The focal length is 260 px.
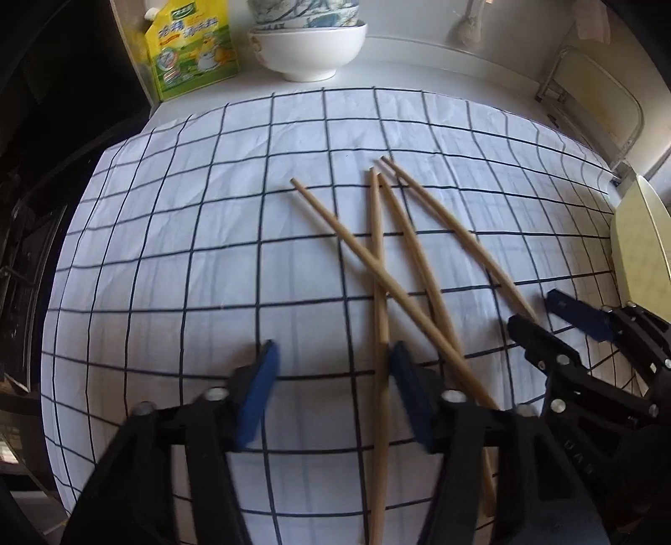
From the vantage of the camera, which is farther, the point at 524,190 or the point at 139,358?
the point at 524,190

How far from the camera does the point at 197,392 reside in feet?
0.380

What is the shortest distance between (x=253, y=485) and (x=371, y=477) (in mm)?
61

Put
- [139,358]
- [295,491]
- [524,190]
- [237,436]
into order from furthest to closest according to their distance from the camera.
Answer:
[524,190] > [139,358] > [295,491] > [237,436]

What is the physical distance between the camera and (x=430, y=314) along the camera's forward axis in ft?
0.440

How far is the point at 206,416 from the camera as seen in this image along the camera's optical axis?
6.5 cm

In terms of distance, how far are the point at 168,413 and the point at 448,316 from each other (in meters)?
0.140

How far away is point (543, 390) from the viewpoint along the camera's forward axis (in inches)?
4.50

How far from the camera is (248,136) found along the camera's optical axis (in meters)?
0.185

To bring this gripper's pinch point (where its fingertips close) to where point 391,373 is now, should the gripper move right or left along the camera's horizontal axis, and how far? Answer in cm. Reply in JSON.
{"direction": "right", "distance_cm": 2.8}

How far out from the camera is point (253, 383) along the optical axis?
8.6cm

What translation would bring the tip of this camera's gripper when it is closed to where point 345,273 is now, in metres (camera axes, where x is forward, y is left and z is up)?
(0.011, -0.006, 0.039)

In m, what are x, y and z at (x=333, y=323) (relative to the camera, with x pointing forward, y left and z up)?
(0.131, 0.001, -0.022)

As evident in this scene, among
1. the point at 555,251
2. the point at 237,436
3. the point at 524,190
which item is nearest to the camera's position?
the point at 237,436

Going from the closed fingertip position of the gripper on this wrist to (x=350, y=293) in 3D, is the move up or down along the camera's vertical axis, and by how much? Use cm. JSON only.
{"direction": "up", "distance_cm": 2.8}

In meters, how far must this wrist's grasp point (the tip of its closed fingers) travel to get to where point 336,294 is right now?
0.029

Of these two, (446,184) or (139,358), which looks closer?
(139,358)

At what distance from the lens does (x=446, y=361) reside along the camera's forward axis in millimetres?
123

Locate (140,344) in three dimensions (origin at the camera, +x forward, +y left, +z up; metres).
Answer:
(0.124, 0.122, -0.040)

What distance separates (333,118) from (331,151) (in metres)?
0.043

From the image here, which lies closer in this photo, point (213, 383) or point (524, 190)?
point (213, 383)

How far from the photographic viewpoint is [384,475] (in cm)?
10.1

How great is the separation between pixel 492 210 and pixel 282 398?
19.0 cm

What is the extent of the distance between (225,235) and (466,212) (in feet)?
0.540

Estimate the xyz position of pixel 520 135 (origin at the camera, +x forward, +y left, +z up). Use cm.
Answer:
(19.1, -20.2, 15.9)

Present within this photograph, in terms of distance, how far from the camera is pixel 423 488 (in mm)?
96

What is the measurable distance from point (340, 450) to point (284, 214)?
0.140 meters
